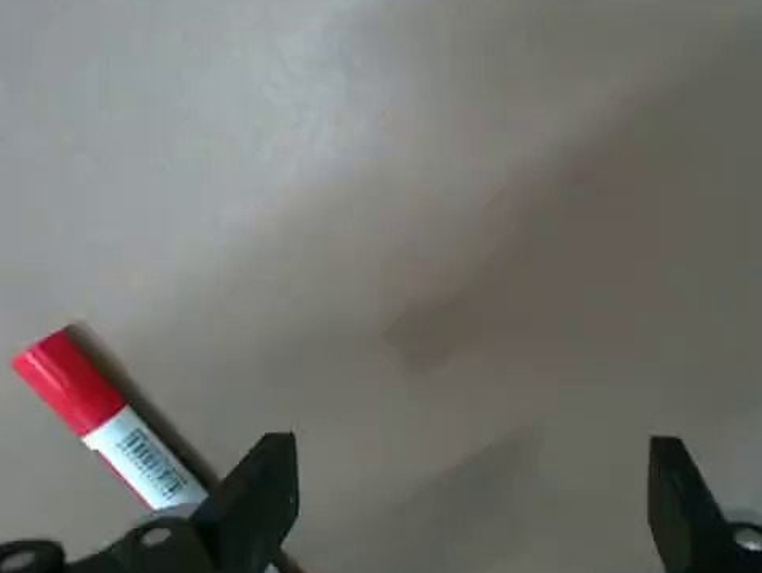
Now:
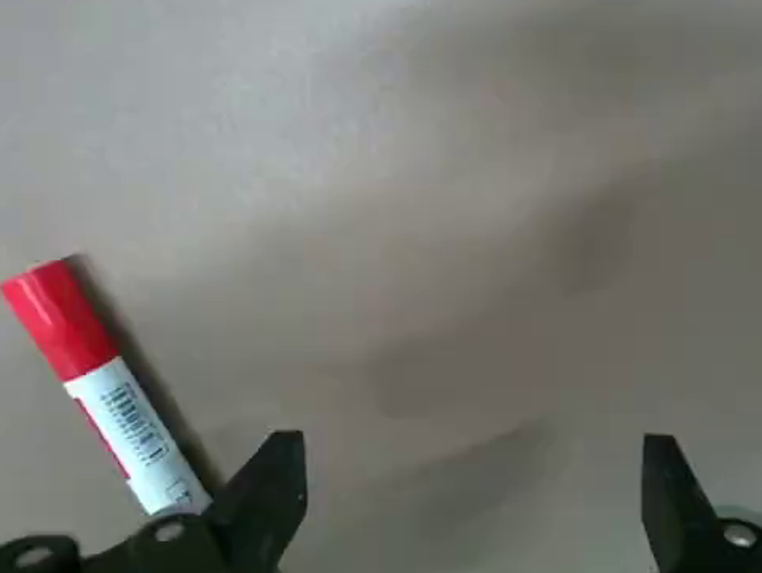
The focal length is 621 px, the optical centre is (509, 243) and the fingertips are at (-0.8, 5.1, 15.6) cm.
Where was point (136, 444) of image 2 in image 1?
[155, 481]
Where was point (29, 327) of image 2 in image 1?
[41, 393]
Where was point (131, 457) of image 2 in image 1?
[152, 493]
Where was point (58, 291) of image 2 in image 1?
[63, 359]
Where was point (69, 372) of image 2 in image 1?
[84, 427]
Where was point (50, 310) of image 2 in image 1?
[58, 376]
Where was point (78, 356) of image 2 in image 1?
[91, 413]
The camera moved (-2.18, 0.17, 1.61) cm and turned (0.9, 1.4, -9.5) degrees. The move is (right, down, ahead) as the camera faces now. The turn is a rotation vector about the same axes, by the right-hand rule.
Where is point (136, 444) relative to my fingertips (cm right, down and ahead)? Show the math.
Match in image 1: (155, 481)
Lens distortion: small
Without the rotation = (155, 481) rotated by (-0.9, -1.4, 9.5) degrees = (96, 432)
Parallax in x = 96 - 136 = -40 px
Pixels from centre = 96 - 509 = -413 px
Depth = (focal length × move right - pixels from centre × move ahead) / parallax = (621 × (-2.18) - (-413) × 1.61) / (-40) = (-1353.78 - (-664.93)) / (-40) = -688.85 / (-40) = 17.2 cm
Right of the camera = (x - centre x) × depth / focal length = (136 - 509) × 17.2 / 621 = -10.3 cm
Down from the camera = (y - centre y) × depth / focal length = (444 - 243) × 17.2 / 621 = 5.6 cm
From the fingertips = (right, down, depth) - fingertips = (-10.3, 5.6, 17.2) - (-0.8, 5.1, 15.6) = (-9.5, 0.5, 1.6) cm
Between the fingers? no
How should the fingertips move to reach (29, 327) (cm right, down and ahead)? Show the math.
Match in image 1: (41, 393)
Lens distortion: small
Without the rotation = (41, 393) rotated by (-0.9, -1.4, 9.5) degrees = (-4, 324)
Parallax in x = -4 - 29 = -33 px
Pixels from centre = -4 - 509 = -513 px
Depth = (focal length × move right - pixels from centre × move ahead) / parallax = (621 × (-2.18) - (-513) × 1.61) / (-33) = (-1353.78 - (-825.93)) / (-33) = -527.85 / (-33) = 16.0 cm
Right of the camera ≈ -12.6 cm
Down from the camera ≈ 2.2 cm
From the fingertips = (right, down, depth) - fingertips = (-12.6, 2.2, 16.0) - (-0.8, 5.1, 15.6) = (-11.8, -2.9, 0.4) cm
Between the fingers? no
